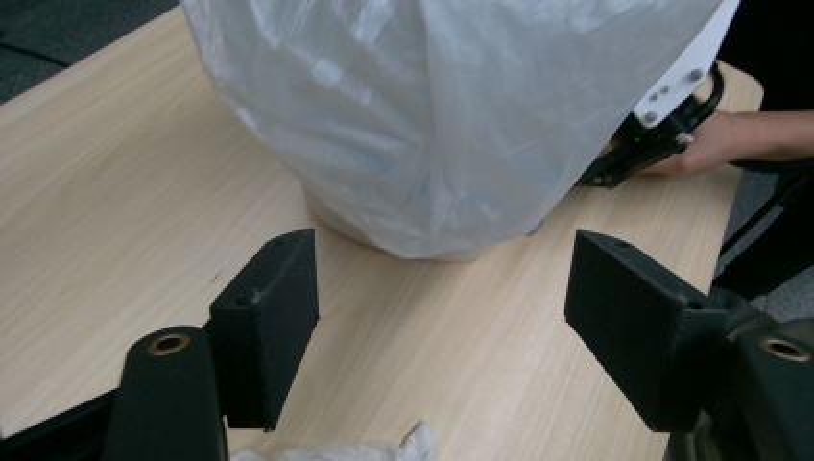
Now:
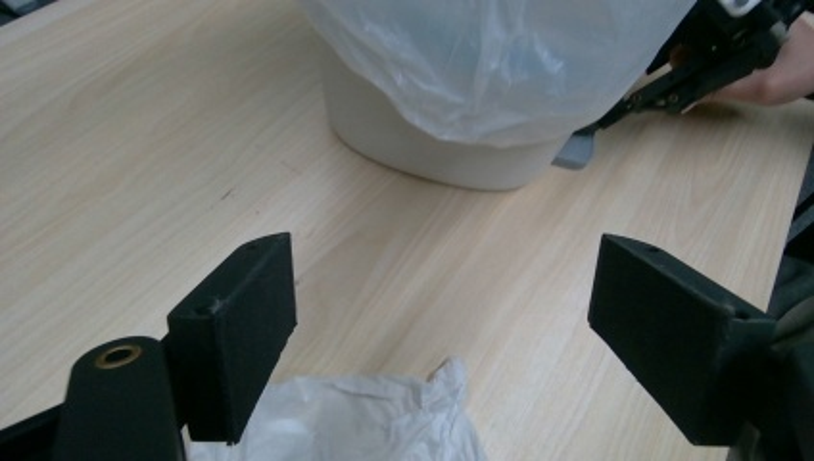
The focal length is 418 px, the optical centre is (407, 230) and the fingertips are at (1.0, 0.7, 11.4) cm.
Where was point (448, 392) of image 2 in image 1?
[419, 455]
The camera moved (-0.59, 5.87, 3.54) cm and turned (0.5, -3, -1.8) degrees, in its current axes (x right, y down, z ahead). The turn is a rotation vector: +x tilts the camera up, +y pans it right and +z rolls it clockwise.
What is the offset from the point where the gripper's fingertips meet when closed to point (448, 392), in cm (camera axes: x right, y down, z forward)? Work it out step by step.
Match in image 1: (419, 455)
Lens distortion: small
With the camera's turn undone = (419, 455) rotated by (-0.5, 3, 1.8) degrees = (434, 461)
Shift in y = 461 - 392 = 69 px
Pixels from centre = 461 - 230 = 231 px
Depth = (focal length × move down - pixels from centre × move ahead) / shift = (418 × 5.87 - 231 × 3.54) / 69 = (2453.66 - 817.74) / 69 = 1635.92 / 69 = 23.7 cm
Right of the camera = (x - centre x) × depth / focal length = (448 - 407) × 23.7 / 418 = 2.3 cm
Down from the camera = (y - centre y) × depth / focal length = (392 - 230) × 23.7 / 418 = 9.2 cm
Offset = (right, down, depth) - fingertips = (2.3, 9.2, 23.7) - (1.0, 0.7, 11.4) = (1.3, 8.5, 12.3) cm
Would the fingertips close on that exact spot? no
